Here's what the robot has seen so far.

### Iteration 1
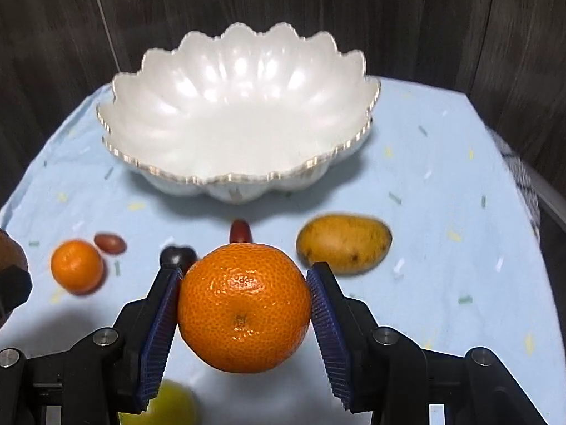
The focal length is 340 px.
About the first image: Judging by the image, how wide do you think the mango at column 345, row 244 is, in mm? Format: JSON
{"answer_mm": 46}
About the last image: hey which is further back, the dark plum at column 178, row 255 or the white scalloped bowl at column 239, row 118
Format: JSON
{"answer": "white scalloped bowl"}

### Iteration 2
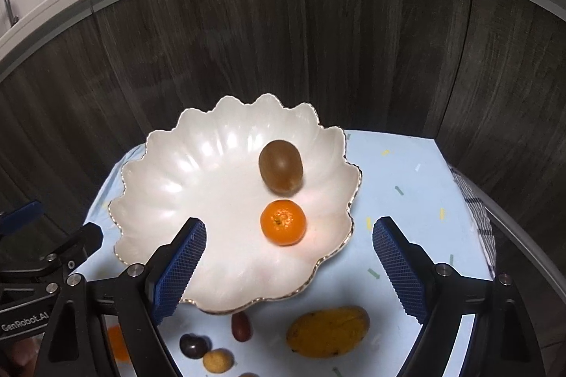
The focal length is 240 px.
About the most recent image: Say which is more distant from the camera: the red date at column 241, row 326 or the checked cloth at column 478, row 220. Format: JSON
{"answer": "checked cloth"}

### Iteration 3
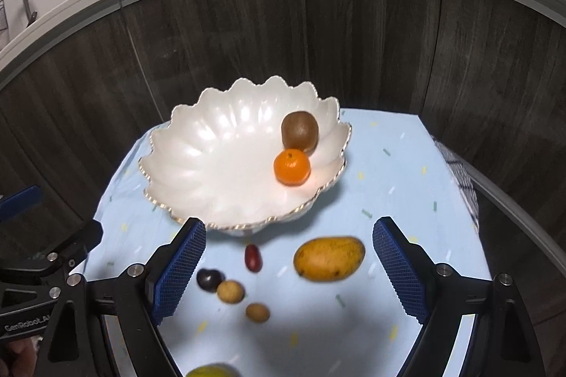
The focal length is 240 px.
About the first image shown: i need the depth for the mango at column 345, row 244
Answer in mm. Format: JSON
{"answer_mm": 232}
